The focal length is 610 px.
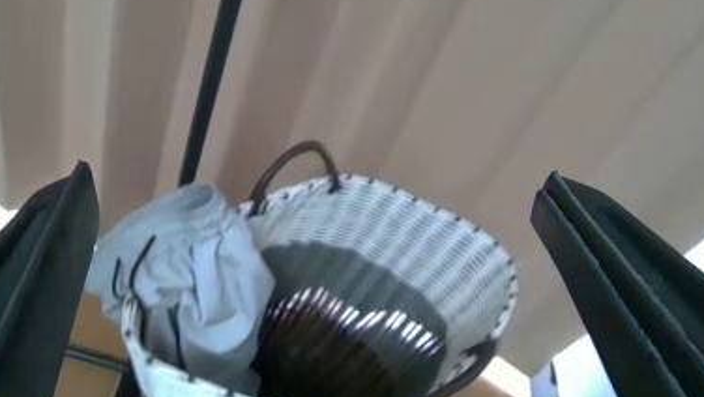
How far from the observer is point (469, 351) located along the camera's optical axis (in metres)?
0.719

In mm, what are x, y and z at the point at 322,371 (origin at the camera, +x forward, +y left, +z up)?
(1081, 52, -309)

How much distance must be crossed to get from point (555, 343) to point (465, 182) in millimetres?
468

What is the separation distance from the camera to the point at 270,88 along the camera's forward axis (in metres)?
0.918

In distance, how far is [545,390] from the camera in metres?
1.316

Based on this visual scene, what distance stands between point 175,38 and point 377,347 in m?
0.603

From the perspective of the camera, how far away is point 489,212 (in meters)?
1.054

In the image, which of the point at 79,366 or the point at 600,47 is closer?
the point at 600,47

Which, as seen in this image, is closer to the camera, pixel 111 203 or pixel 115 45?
pixel 115 45

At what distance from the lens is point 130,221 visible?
26.07 inches

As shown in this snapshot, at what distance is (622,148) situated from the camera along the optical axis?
0.957 metres

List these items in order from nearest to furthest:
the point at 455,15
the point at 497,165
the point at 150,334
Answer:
the point at 150,334 → the point at 455,15 → the point at 497,165

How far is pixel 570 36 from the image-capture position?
83.9cm

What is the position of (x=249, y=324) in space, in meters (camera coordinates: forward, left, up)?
(0.698, 0.118, -0.147)

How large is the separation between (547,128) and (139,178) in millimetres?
691

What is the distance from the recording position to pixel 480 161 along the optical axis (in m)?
0.981

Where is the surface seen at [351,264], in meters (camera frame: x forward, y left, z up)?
(0.995, 0.002, -0.108)

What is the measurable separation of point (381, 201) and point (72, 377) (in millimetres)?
600

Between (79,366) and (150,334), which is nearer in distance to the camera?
(150,334)

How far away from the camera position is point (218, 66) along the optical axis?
68.6 cm

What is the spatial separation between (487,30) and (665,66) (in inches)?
9.45

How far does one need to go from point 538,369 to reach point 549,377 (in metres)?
0.028

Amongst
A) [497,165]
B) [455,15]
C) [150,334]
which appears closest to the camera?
[150,334]
